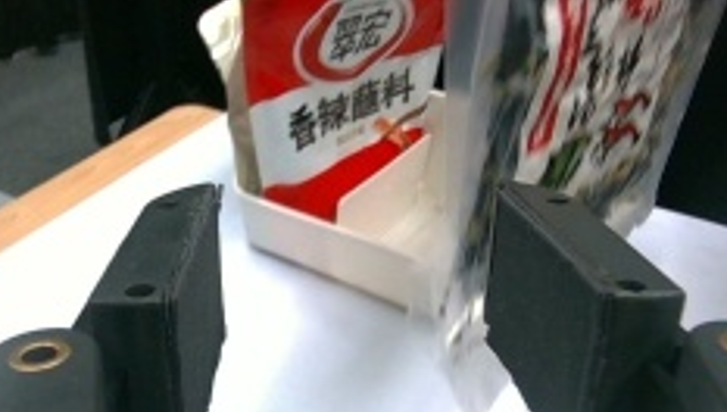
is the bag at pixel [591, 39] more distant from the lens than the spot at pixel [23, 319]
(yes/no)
No.
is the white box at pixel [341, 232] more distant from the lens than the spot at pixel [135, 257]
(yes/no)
Yes.
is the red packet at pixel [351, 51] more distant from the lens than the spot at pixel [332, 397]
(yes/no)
Yes.
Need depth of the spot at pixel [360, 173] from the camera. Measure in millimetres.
488 mm.
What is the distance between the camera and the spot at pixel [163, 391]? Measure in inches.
3.1 in.
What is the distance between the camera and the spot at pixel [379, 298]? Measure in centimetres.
44.6 cm.
